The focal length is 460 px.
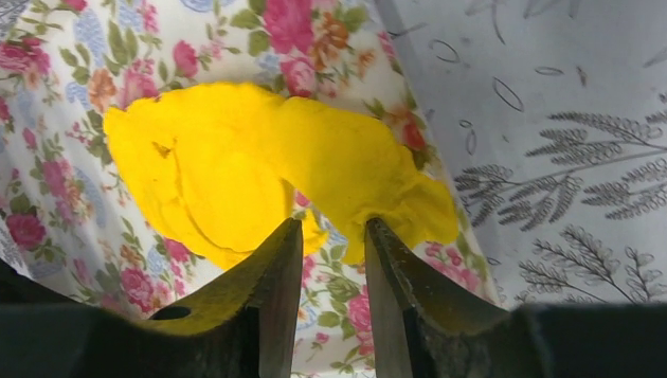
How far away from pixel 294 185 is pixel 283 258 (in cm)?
6.4

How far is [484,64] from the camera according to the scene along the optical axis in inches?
5.66

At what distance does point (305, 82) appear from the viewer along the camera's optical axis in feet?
0.570

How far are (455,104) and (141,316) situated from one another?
22.8 centimetres

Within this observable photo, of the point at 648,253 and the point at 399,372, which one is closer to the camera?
the point at 399,372

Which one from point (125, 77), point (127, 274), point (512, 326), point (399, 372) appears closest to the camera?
point (512, 326)

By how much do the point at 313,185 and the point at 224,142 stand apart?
4.8 cm

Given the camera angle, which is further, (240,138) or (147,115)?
(147,115)

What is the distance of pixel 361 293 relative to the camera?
19.1 centimetres

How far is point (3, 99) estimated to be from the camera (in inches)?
11.33

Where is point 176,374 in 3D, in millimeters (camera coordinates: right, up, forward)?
(-16, -19, 46)

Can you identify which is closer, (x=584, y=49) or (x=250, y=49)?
(x=584, y=49)

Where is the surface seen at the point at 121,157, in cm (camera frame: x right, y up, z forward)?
(-10.6, 1.6, 22.7)

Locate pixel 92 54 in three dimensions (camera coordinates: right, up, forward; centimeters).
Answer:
(-12.4, 6.9, 23.2)

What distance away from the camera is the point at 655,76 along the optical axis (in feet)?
0.403

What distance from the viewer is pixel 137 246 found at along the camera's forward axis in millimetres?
260

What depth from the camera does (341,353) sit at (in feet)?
0.662

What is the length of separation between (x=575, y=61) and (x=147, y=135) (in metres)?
0.177

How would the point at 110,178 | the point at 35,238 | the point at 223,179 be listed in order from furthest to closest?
the point at 35,238 → the point at 110,178 → the point at 223,179

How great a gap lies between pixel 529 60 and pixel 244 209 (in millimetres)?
123

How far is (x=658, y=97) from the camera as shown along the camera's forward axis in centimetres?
12.4

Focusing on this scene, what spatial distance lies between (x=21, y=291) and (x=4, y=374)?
27.7 centimetres

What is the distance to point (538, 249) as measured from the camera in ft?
0.503
